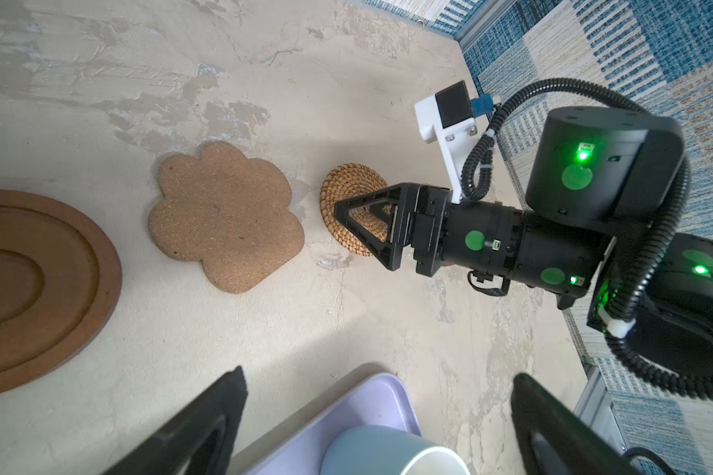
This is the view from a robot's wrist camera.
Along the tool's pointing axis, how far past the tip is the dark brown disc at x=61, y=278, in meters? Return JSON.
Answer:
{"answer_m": 0.082}
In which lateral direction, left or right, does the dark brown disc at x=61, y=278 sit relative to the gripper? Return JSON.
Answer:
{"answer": "left"}
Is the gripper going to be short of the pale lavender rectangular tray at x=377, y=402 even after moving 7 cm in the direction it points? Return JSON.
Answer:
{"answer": true}
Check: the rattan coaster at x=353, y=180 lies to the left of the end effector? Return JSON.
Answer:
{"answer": true}
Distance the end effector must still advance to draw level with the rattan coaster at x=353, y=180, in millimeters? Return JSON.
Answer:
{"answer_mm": 256}
